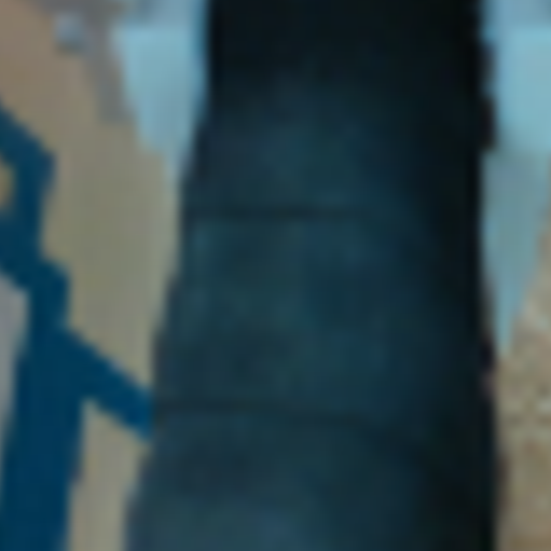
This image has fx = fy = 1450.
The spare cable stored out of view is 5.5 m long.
Question: depth of the dark strip at (337, 392)
Answer: approx. 126 mm

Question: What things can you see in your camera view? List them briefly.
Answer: A wide dark banded object, a blue angular shape, pale light-blue patches and a tan surface.

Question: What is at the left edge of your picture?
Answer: A blue angular shape

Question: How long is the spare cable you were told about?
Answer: 5.5 m

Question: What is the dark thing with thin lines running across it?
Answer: I can't tell for sure, but it looks like a wide, dark, banded strip or tube-like object.

